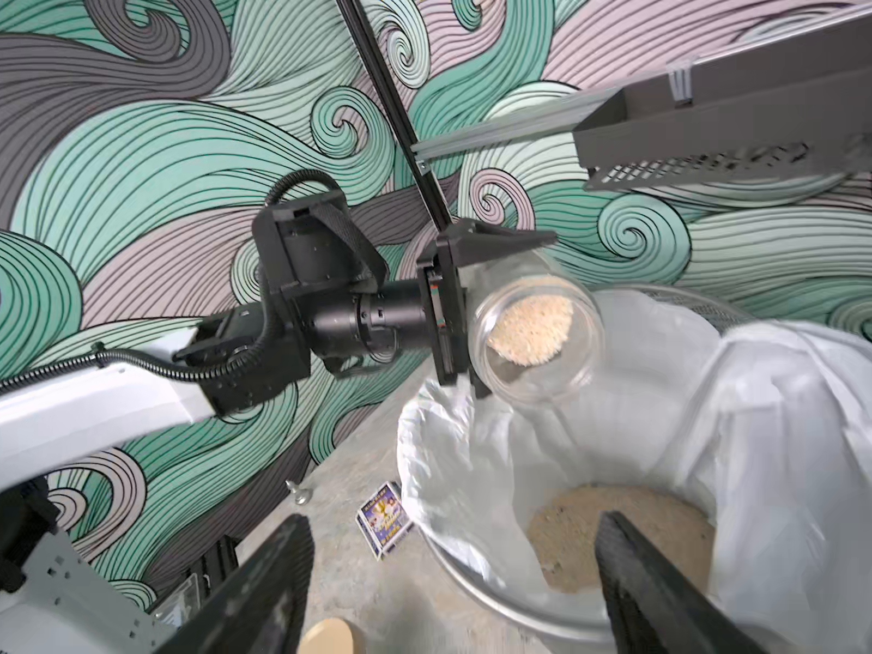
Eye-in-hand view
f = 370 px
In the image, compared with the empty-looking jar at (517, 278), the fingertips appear lower.
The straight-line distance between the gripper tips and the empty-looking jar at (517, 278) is 16cm.
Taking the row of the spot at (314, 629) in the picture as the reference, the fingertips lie above it.
